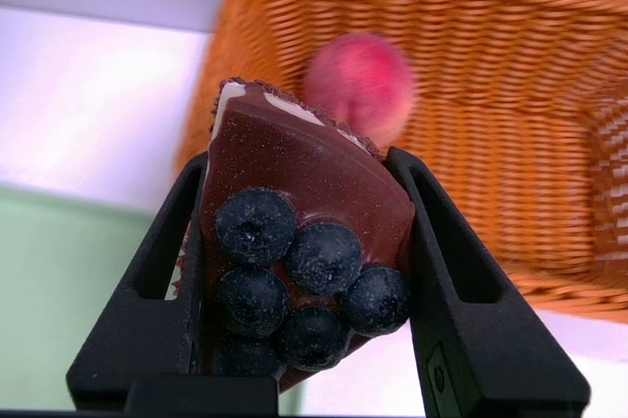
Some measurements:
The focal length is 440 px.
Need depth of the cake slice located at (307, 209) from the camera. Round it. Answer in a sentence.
The z-distance from the camera to the cake slice located at (307, 209) is 8 cm.
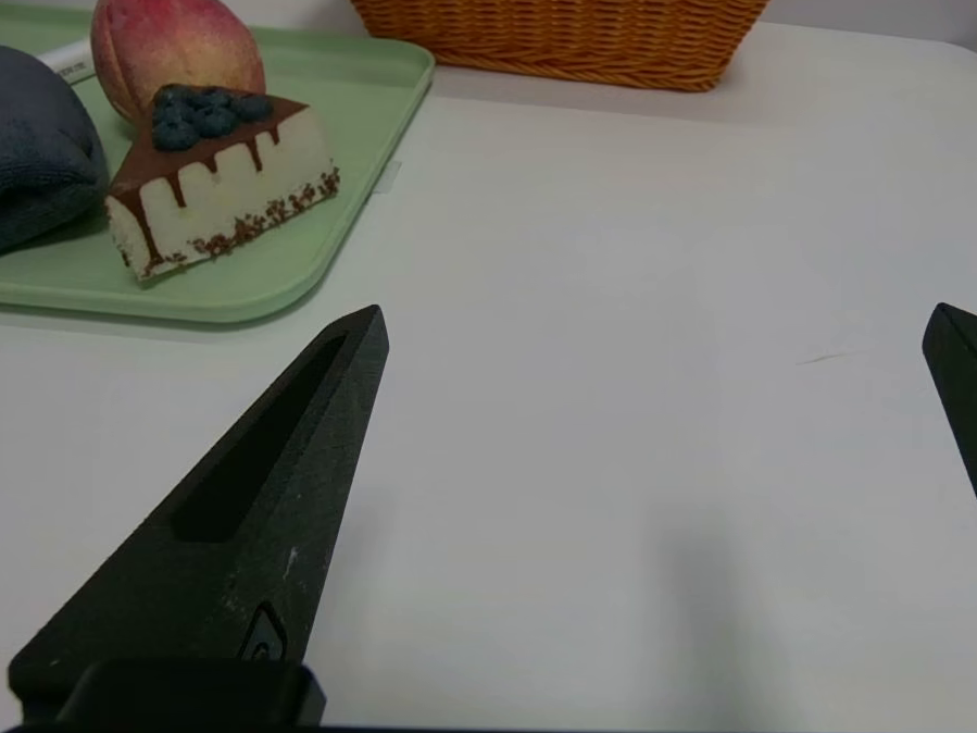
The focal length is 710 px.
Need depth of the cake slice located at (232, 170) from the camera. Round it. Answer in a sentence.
The z-distance from the camera to the cake slice located at (232, 170) is 27 cm.
